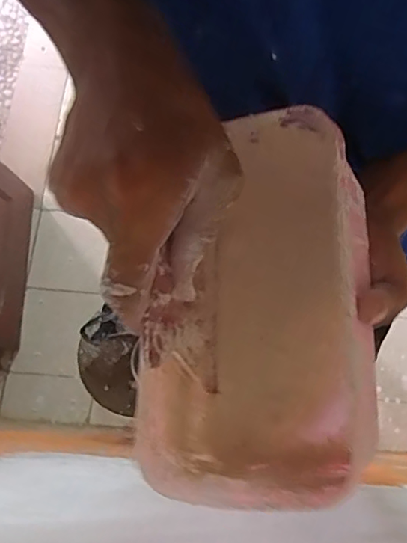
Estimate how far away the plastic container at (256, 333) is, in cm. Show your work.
Edges: (258, 113), (258, 510)
True size ≈ 21.8 cm
Size in pixels = 510 − 113 = 397 px
Focal length ≈ 490 px
Depth = focal length × true size ÷ size in pixels = 490 × 21.8 ÷ 397 = 26.9 cm
